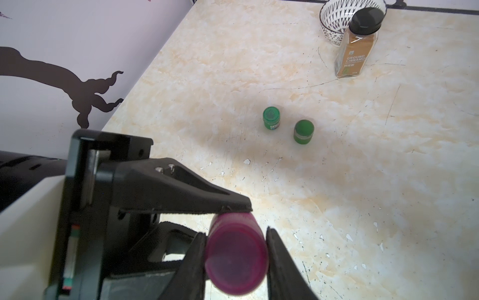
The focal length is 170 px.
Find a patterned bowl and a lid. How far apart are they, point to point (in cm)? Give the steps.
Patterned bowl: pixel (336, 11), depth ~ 37.5 cm
Lid: pixel (366, 20), depth ~ 26.6 cm
Gap across the image ~ 9.5 cm
Depth gap = 37.5 - 26.6 = 10.9 cm
Total distance = sqrt(gap across the image**2 + depth gap**2) = sqrt(9.5**2 + 10.9**2) = 14.5 cm
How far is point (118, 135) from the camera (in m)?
0.10
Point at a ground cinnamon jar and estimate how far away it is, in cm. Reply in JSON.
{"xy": [360, 38], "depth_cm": 27.5}
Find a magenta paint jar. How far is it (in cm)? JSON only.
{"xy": [237, 250], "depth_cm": 8.2}
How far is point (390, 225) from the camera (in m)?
0.25
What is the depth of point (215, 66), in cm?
46.8
